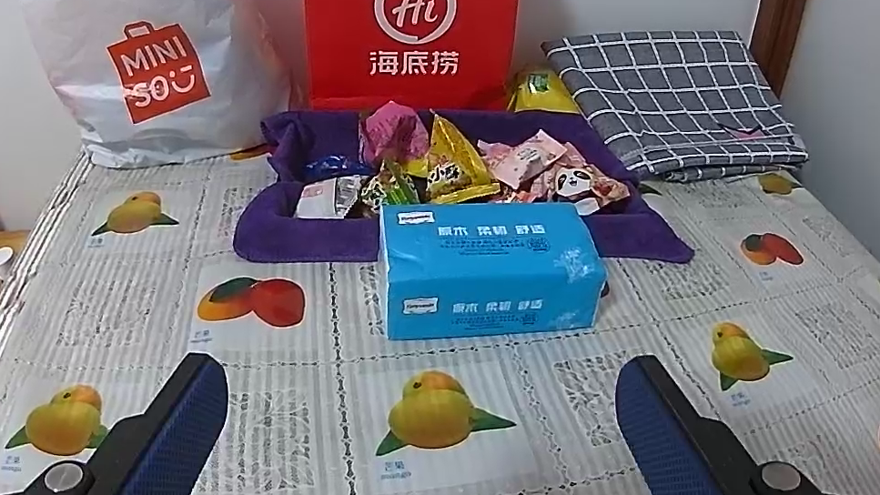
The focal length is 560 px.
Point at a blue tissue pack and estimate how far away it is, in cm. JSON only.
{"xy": [469, 270], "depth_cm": 36.7}
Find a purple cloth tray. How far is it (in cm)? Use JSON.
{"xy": [267, 233], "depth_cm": 43.8}
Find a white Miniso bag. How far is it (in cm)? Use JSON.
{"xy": [150, 40], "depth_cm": 48.3}
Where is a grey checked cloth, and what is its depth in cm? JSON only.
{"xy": [682, 106], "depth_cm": 65.6}
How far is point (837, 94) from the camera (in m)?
0.640
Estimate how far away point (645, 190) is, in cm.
56.4
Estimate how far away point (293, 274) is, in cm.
43.8
